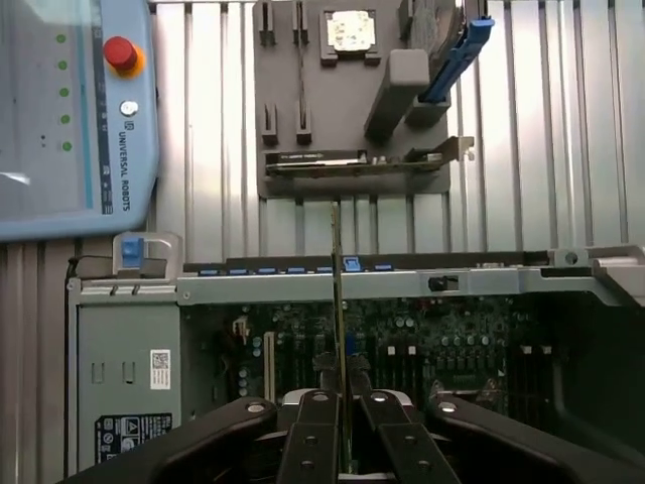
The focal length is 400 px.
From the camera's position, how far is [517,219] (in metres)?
0.43

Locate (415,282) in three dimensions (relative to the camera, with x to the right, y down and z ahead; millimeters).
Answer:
(61, 23, 259)

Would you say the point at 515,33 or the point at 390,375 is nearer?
the point at 390,375

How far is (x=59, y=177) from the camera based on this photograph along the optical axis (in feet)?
1.30

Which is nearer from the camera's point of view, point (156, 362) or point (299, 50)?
point (156, 362)

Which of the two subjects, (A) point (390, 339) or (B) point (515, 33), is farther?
(B) point (515, 33)

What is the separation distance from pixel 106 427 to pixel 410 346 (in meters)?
0.27

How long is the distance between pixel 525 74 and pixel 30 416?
2.131 ft

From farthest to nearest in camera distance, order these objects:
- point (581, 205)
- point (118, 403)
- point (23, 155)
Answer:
1. point (581, 205)
2. point (23, 155)
3. point (118, 403)

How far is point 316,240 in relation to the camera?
42.7cm

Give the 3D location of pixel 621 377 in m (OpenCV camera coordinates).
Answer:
(0.242, 0.105, 0.316)

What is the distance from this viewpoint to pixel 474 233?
1.415ft

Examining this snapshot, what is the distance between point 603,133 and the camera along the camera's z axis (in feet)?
1.44

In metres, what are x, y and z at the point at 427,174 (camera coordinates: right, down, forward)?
(0.107, -0.072, 0.397)

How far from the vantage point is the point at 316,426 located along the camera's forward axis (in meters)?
0.09

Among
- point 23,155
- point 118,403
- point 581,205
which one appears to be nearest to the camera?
point 118,403

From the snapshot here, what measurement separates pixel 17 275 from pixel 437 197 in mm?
458

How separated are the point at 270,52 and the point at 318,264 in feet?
0.77

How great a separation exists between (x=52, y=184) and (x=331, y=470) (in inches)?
17.13

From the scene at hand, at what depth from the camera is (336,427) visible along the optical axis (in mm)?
92

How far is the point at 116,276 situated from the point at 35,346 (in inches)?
9.18

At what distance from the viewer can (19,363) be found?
0.41 m

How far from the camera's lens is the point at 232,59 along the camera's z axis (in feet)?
1.43
